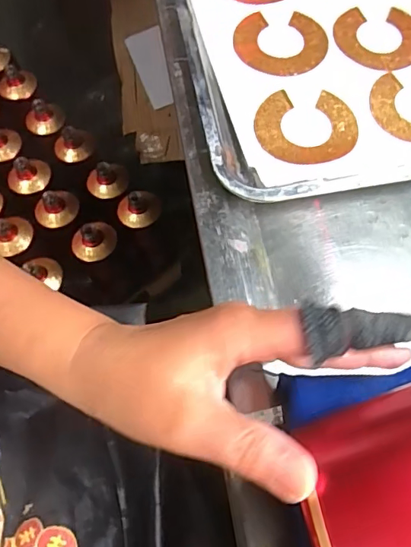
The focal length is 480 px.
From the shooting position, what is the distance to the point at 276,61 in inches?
16.19

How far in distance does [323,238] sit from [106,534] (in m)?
0.24

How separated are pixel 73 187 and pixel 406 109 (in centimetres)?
66.0

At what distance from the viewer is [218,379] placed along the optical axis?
0.716 ft

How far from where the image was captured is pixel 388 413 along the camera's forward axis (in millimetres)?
210

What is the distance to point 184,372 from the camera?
213 mm

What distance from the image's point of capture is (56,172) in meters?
0.92

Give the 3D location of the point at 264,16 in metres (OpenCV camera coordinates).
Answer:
(0.055, -0.240, 0.438)

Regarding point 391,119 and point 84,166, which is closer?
point 391,119

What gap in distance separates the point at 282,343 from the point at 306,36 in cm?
33.2

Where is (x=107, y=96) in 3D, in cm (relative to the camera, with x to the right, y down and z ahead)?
(-26.3, -48.5, 134.0)

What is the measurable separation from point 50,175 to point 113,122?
484 millimetres

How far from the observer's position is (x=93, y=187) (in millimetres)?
893

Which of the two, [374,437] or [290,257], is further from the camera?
[290,257]

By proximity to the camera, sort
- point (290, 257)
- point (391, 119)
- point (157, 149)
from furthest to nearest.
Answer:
point (157, 149), point (391, 119), point (290, 257)

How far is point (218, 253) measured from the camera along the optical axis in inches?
13.33

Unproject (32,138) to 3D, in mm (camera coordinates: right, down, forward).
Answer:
(-330, -261, 962)

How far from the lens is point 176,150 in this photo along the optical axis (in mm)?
1132

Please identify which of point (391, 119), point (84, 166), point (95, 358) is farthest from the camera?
point (84, 166)

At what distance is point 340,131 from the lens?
0.38m

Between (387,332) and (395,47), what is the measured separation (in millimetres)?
332

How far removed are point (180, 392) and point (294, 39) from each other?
349 mm

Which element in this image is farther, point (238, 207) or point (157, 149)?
point (157, 149)
